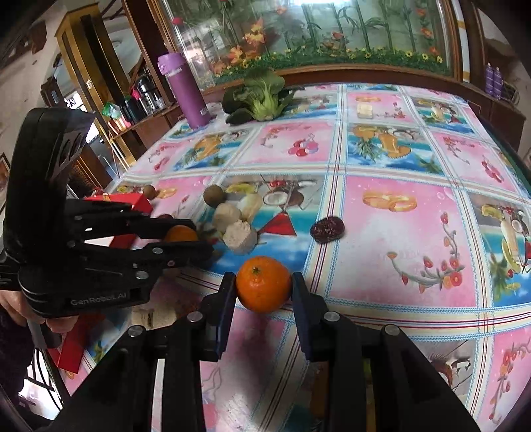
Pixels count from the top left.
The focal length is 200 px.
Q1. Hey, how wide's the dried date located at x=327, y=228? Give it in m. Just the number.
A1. 0.019

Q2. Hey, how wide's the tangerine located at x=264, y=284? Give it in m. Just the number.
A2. 0.030

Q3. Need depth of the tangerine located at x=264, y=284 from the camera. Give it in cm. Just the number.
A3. 10.1

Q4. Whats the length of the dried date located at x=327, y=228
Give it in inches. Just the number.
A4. 1.0

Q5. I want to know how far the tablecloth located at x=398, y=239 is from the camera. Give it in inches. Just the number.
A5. 5.3

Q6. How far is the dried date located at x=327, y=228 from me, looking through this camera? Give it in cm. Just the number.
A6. 14.4

